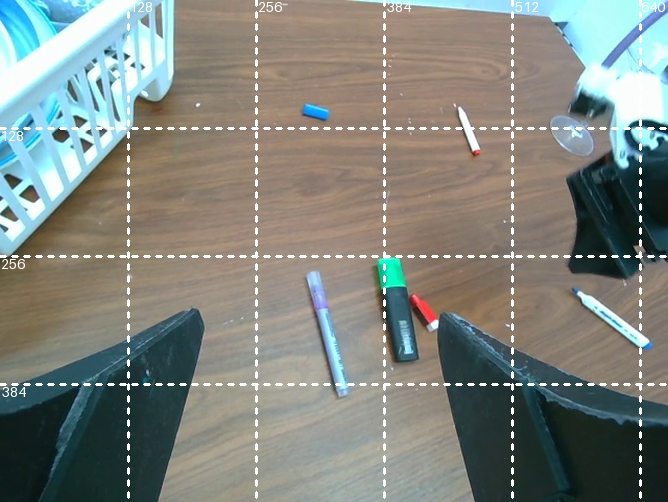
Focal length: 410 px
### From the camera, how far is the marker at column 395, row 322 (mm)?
396

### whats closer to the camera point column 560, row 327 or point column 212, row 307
point column 212, row 307

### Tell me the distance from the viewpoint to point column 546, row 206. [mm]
551

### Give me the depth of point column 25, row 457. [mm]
65

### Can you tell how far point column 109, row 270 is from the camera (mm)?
355

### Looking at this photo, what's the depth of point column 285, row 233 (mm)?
420

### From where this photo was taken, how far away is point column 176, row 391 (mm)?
125

